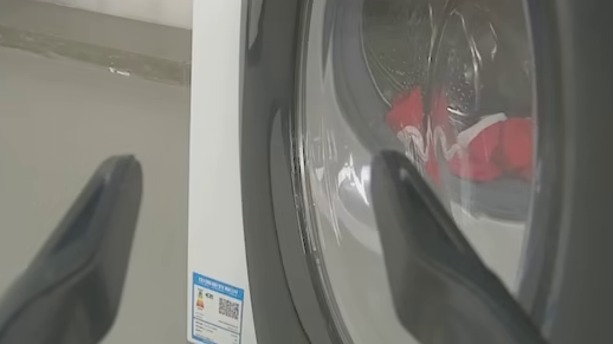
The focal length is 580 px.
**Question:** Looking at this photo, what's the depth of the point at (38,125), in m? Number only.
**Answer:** 1.175

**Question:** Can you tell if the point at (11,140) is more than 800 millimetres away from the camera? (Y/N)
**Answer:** Y

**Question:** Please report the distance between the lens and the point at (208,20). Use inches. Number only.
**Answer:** 20.5

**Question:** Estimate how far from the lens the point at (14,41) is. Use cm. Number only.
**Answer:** 142.6

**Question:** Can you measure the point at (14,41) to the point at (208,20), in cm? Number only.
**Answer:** 114.3

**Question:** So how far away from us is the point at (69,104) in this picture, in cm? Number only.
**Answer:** 125.4

